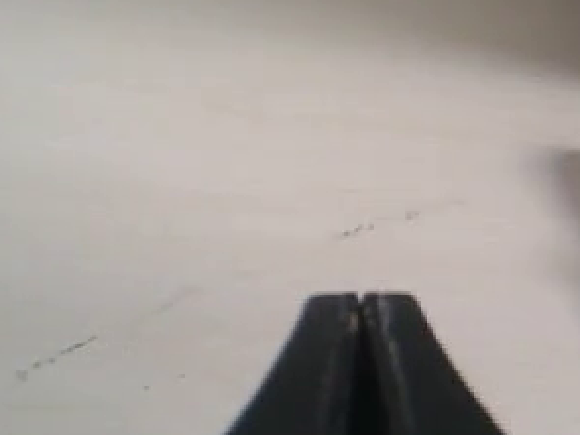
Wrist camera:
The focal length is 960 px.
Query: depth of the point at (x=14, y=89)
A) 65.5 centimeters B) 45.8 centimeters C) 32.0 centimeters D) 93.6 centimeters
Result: B
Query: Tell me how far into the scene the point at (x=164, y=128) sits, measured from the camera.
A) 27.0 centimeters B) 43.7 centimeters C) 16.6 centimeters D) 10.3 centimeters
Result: B
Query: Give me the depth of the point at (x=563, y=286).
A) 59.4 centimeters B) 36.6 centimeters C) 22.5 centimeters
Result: B
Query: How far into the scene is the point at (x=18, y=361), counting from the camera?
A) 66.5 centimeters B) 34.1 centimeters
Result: B
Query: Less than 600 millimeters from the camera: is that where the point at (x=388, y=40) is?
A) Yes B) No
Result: A
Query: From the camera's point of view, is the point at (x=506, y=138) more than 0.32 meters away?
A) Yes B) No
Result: A
